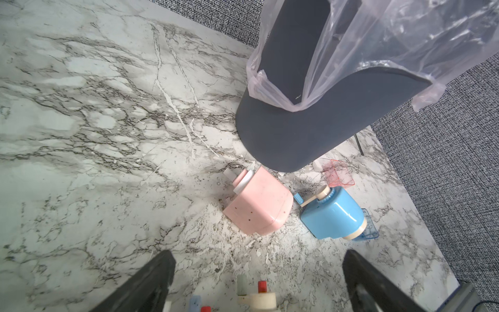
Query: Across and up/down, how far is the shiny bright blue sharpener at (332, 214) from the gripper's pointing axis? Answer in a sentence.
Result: The in-plane displacement from the gripper axis to the shiny bright blue sharpener at (332, 214) amounts to 4.6 in right and 3.9 in down.
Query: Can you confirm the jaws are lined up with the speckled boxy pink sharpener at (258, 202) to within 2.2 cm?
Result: no
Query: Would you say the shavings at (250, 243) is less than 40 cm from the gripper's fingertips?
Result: yes
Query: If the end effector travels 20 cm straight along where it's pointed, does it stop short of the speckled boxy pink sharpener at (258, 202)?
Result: no
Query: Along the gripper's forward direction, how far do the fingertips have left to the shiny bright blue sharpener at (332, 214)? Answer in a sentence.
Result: Along the tool axis, the shiny bright blue sharpener at (332, 214) sits beyond the tool tip by 5.4 in.
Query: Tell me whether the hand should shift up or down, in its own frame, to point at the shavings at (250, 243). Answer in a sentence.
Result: For pointing at the shavings at (250, 243), the required vertical shift in the gripper frame is down.
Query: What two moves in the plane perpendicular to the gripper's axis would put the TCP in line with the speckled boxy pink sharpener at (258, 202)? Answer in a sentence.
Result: To line the gripper up with the speckled boxy pink sharpener at (258, 202) in its own frame, it should move 0.2 in right and 1.6 in down.
